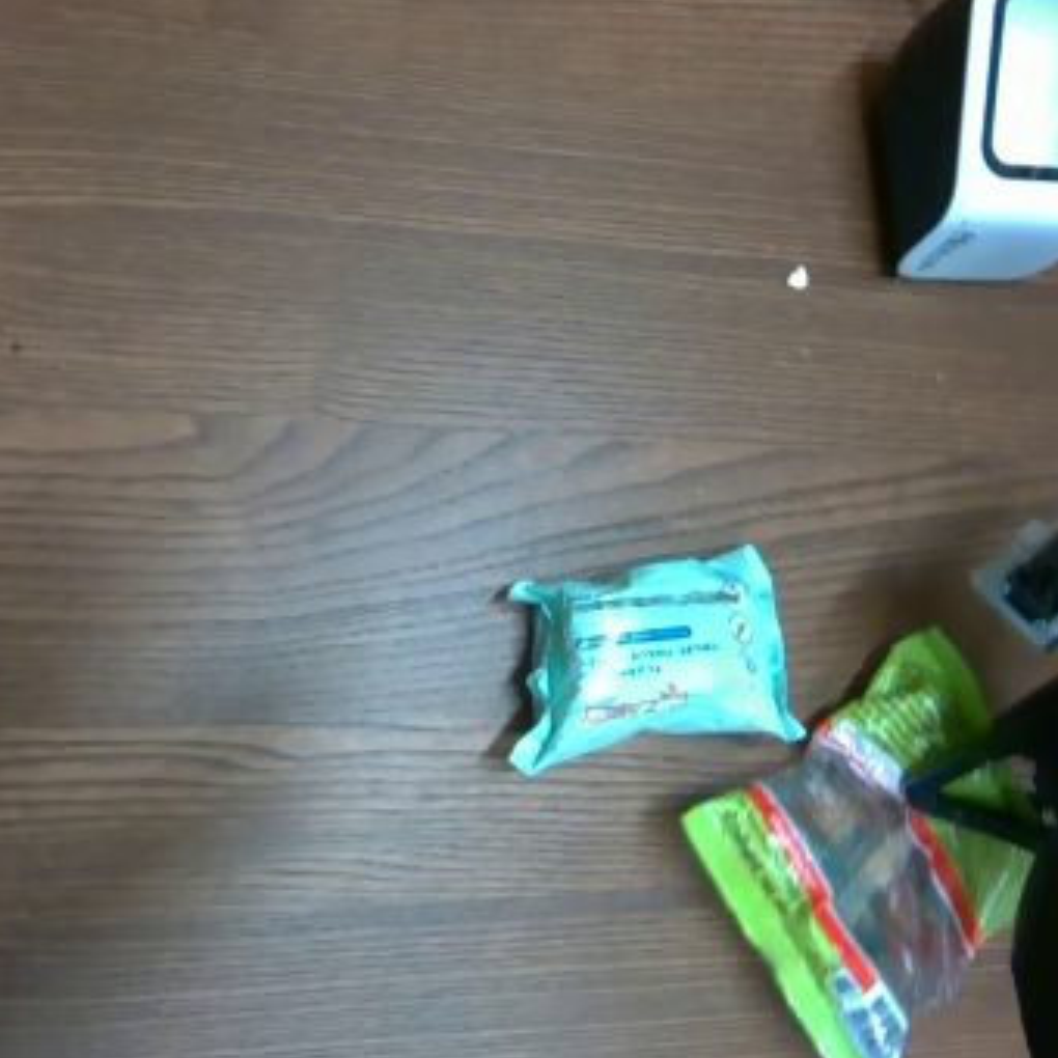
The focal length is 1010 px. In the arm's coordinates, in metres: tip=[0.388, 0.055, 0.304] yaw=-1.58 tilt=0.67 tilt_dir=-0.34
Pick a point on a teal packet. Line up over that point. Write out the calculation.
Teal packet: pixel (661, 658)
Going straight down, the gripper lands at: (264, 753)
Offset right in the picture ~ 0.146 m
Offset up in the picture ~ 0.039 m
Picture right, in the arm's axes = (cos(yaw), sin(yaw)) = (cos(-1.58), sin(-1.58)) = (-0.009, -1.000)
Picture up, in the arm's axes = (-sin(yaw), cos(yaw)) = (1.000, -0.009)
Move = offset right * picture right + offset up * picture up = 0.146 * (-0.009, -1.000) + 0.039 * (1.000, -0.009) = (0.038, -0.146) m
Target = tip + move = (0.388, 0.055) + (0.038, -0.146) = (0.426, -0.091) m
Distance to move = sqrt(0.038**2 + (-0.146)**2) = 0.151 m
Lined up before moving (within 0.02 m)? 0.151 >= 0.02, so no
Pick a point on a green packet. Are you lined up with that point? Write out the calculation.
Green packet: pixel (869, 891)
Going straight down, the gripper lands at: (264, 753)
Offset right in the picture ~ 0.248 m
Offset up in the picture ~ -0.055 m
Picture right, in the arm's axes = (cos(yaw), sin(yaw)) = (cos(-1.58), sin(-1.58)) = (-0.009, -1.000)
Picture up, in the arm's axes = (-sin(yaw), cos(yaw)) = (1.000, -0.009)
Move = offset right * picture right + offset up * picture up = 0.248 * (-0.009, -1.000) + (-0.055) * (1.000, -0.009) = (-0.057, -0.248) m
Target = tip + move = (0.388, 0.055) + (-0.057, -0.248) = (0.331, -0.193) m
Distance to move = sqrt((-0.057)**2 + (-0.248)**2) = 0.254 m
Lined up (within 0.02 m)? 0.254 >= 0.02, so no
